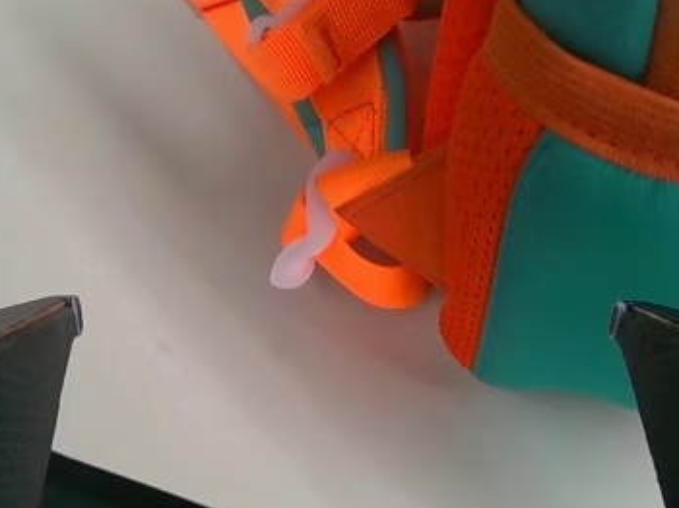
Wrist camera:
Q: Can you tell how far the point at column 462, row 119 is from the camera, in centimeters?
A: Approx. 13.5 centimeters.
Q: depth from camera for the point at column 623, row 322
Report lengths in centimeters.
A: Approx. 10.2 centimeters.
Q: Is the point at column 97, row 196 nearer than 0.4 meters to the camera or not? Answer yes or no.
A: Yes.
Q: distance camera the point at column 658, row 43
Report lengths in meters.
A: Approx. 0.115 meters.
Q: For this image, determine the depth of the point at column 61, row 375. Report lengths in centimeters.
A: Approx. 9.4 centimeters.
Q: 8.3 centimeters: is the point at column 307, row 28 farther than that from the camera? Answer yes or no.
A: Yes.
